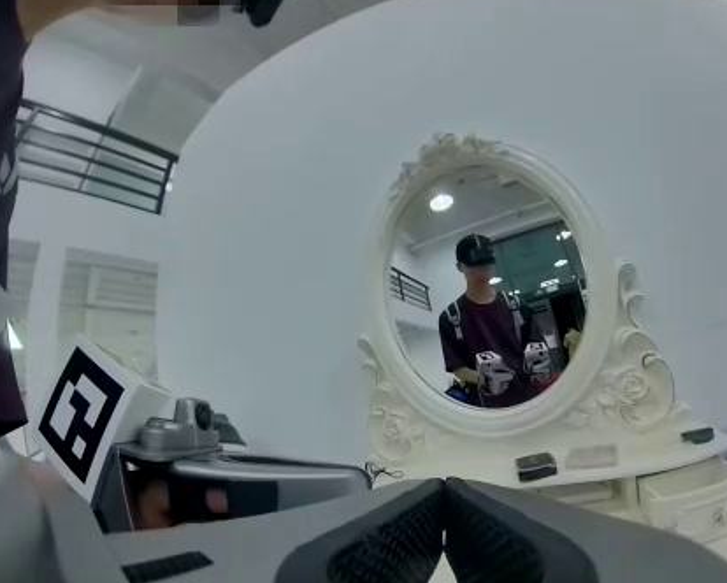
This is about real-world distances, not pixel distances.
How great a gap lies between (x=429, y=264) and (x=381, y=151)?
37.2 centimetres

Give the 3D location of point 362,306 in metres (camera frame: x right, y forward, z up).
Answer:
(-0.003, 0.688, -0.037)

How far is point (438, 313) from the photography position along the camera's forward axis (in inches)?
23.96

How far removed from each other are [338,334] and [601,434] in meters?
0.66

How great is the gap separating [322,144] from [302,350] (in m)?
0.70

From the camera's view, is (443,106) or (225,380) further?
(225,380)

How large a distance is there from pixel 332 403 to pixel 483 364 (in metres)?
0.42

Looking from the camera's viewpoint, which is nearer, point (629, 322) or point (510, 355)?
point (629, 322)

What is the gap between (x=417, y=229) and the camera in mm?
680

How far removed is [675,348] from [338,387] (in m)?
0.78

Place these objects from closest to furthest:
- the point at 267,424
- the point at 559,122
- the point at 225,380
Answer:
1. the point at 559,122
2. the point at 267,424
3. the point at 225,380

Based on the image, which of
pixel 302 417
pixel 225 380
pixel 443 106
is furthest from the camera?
pixel 225 380

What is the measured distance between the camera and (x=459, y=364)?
1.811 feet

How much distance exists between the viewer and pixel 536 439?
1.227 feet

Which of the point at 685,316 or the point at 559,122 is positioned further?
the point at 559,122

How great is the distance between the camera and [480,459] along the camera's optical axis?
43.0 cm

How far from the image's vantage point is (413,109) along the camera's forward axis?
2.403ft

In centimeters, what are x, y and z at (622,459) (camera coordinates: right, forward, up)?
(37.1, 21.6, -23.8)

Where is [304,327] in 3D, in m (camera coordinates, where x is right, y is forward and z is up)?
(-0.177, 0.813, -0.103)

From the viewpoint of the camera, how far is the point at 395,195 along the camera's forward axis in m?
0.69

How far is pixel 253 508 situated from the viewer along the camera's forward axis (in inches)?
4.02

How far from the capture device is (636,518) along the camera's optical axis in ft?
0.51

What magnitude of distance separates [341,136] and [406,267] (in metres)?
0.55
